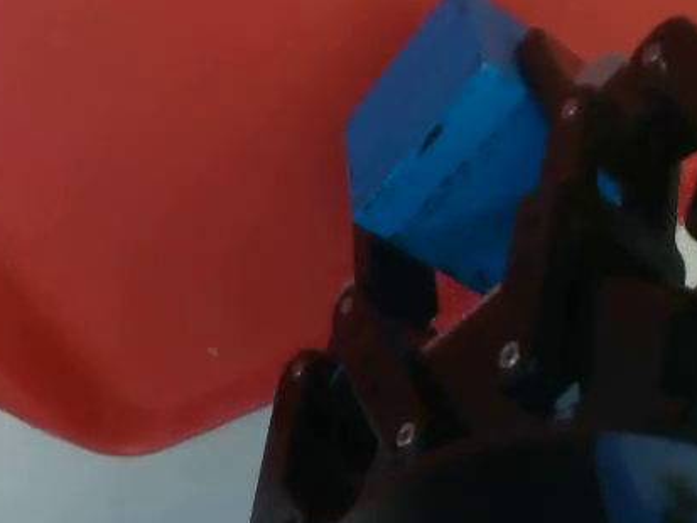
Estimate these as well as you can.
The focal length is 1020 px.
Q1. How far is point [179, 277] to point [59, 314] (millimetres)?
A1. 47 mm

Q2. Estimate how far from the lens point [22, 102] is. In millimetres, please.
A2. 330 mm

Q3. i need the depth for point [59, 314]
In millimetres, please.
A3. 370 mm

